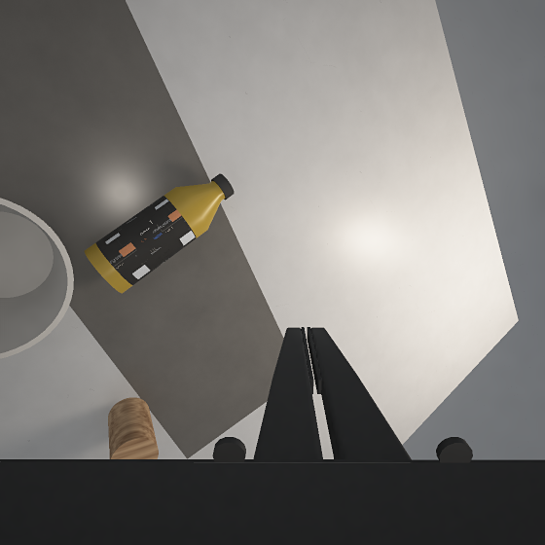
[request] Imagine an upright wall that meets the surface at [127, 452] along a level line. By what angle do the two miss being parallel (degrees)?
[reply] 90 degrees
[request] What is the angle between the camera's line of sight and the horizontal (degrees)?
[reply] 60 degrees
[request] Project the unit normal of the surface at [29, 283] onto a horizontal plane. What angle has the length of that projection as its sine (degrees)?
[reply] 1 degree
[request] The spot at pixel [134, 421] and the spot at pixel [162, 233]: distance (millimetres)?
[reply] 241mm
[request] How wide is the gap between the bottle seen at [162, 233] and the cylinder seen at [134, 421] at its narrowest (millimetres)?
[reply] 164mm
